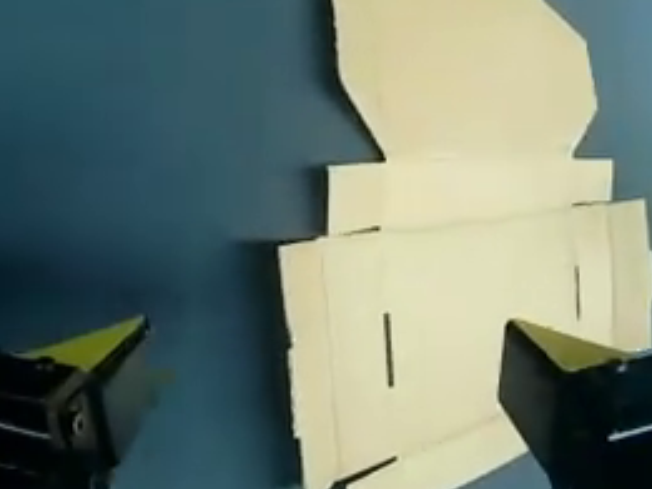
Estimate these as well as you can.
**Question:** Q: distance between the spot at (460, 33) and the spot at (63, 149) in millimeters? A rough figure will do.
**Answer:** 262

**Question:** 100 millimetres — is the spot at (229, 171) closer than that to the camera? True or false?
**Answer:** false

**Question:** How far does the spot at (618, 314) lie from the point of view of this shot in millimeters? A rough figure will do.
**Answer:** 417

**Question:** I need to know: is the spot at (460, 33) over 560 millimetres from the camera? True or false?
**Answer:** false

**Question:** Depth of the spot at (106, 146) minus depth of the spot at (588, 404) in millimeters? A rough figure will do.
**Answer:** 138

**Question:** From the spot at (229, 171), how far is the spot at (106, 146) in millimeters? A rough figure will do.
**Answer:** 61

**Question:** I need to know: is the spot at (63, 149) nearer the camera than the spot at (557, 425) is? True or false?
**Answer:** false

